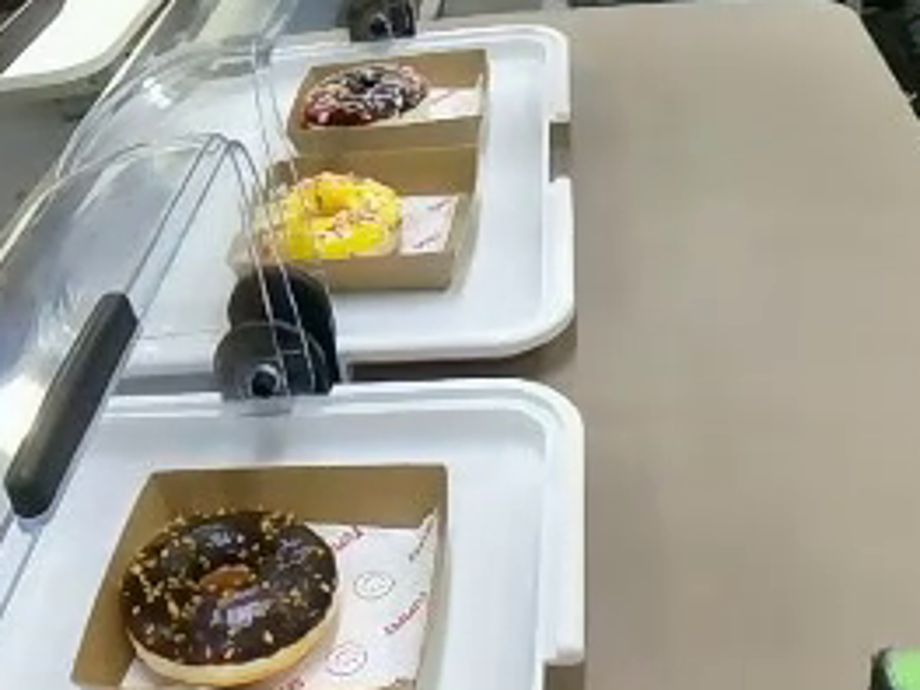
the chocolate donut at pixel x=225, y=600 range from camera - 0.51 m.
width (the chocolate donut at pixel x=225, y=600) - 0.09 m.
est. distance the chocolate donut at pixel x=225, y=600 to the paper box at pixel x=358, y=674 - 0.06 m.
